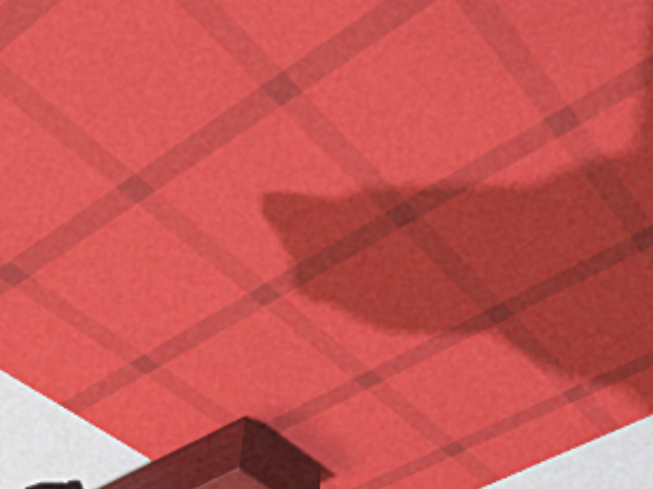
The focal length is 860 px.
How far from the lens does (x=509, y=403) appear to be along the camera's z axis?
0.24 metres

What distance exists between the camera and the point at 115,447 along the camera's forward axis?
0.26m

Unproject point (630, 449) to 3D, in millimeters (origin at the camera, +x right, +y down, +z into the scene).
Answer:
(95, 64, 261)

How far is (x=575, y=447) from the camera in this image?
258mm

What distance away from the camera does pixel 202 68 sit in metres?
0.17

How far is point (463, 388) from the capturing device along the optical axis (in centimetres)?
24.0

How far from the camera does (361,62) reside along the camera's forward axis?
17.2 cm

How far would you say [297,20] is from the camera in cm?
16.6

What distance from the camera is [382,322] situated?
223mm

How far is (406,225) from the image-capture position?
200 mm

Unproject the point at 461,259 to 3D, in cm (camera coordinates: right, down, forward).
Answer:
(3.3, 0.4, 20.7)
